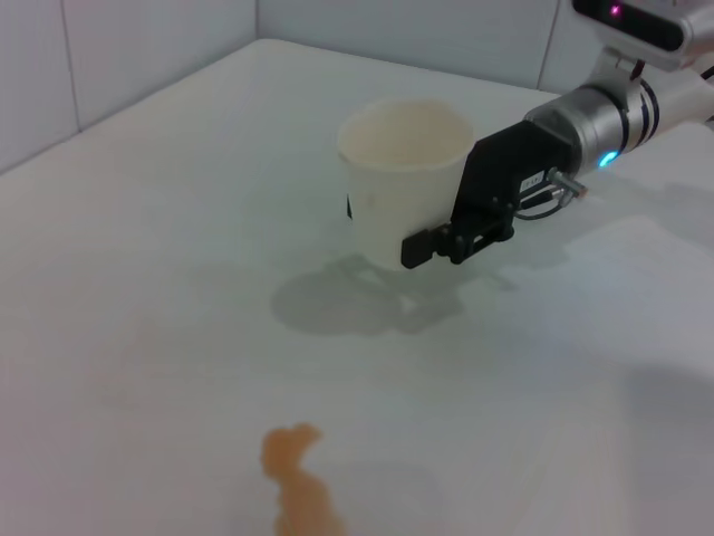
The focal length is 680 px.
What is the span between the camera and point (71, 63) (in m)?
0.607

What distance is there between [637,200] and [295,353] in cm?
39.4

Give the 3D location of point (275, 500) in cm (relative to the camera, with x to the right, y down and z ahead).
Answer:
(-3.6, 11.1, 32.9)

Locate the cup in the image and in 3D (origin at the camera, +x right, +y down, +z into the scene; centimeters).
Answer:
(405, 178), at (3.0, -5.0, 36.8)

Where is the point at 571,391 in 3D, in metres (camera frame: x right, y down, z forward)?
(0.135, 0.073, 0.414)

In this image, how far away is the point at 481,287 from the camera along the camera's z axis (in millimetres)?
497

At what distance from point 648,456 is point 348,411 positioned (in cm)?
16.7

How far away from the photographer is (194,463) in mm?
342

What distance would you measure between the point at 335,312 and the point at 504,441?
0.140 metres

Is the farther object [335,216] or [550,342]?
[335,216]

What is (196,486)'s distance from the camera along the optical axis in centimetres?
33.2

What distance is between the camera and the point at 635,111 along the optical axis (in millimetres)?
464

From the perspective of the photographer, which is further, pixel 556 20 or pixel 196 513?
pixel 556 20

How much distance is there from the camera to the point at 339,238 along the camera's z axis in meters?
0.533

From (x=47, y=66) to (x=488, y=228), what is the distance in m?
0.405

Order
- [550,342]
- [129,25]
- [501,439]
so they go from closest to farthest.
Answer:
1. [501,439]
2. [550,342]
3. [129,25]

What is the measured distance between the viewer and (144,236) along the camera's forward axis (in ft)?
1.662

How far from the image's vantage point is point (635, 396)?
416mm
